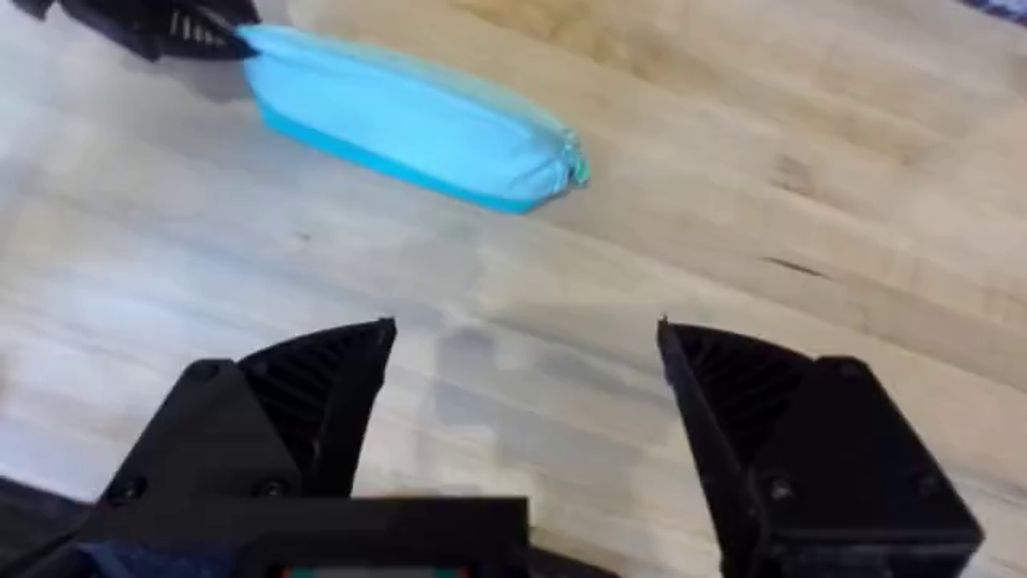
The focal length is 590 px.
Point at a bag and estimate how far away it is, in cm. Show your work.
Position in the image: (408, 119)
Edge pixels: (245, 65), (588, 177)
Size in pixels = sqrt((588 - 245)**2 + (177 - 65)**2) = 361 px
True size ~ 25.3 cm
Depth = focal length * true size / size in pixels = 590 * 25.3 / 361 = 41.3 cm
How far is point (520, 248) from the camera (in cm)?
46.0
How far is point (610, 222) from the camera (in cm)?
46.6
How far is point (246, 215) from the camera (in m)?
0.445
